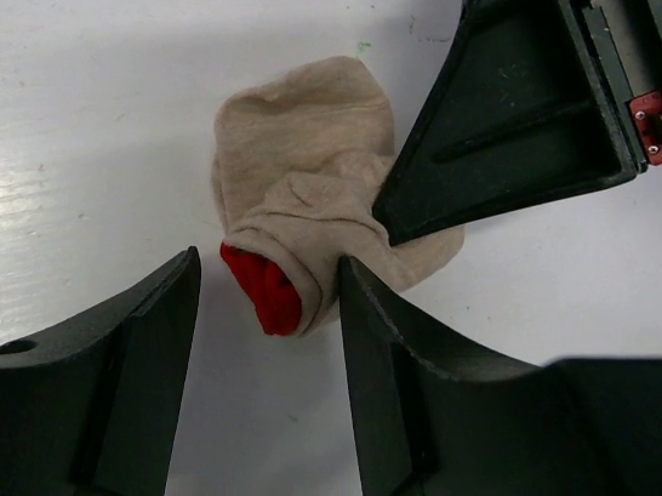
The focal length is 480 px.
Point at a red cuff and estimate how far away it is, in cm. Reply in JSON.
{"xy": [261, 278], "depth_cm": 15.6}
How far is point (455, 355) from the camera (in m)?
0.075
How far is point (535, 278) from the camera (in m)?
0.230
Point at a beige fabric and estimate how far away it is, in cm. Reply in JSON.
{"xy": [304, 138], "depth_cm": 17.4}
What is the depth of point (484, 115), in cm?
14.8
